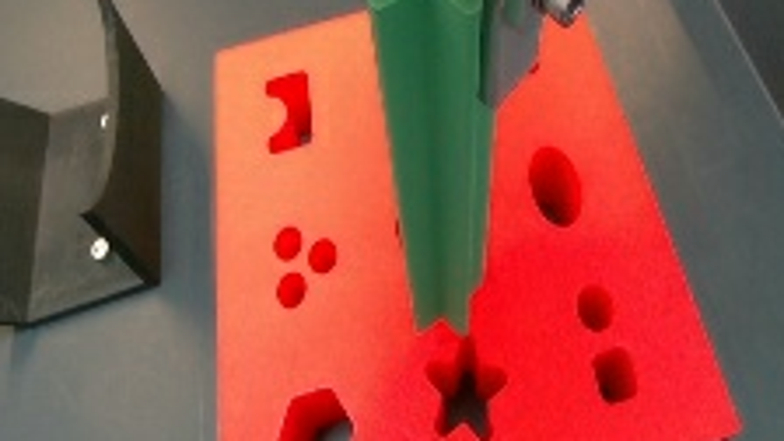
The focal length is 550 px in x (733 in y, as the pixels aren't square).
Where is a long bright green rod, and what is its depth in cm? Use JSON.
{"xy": [432, 155], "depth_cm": 16.9}
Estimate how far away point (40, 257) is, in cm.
34.0
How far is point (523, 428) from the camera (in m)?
0.245
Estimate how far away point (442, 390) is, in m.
0.277
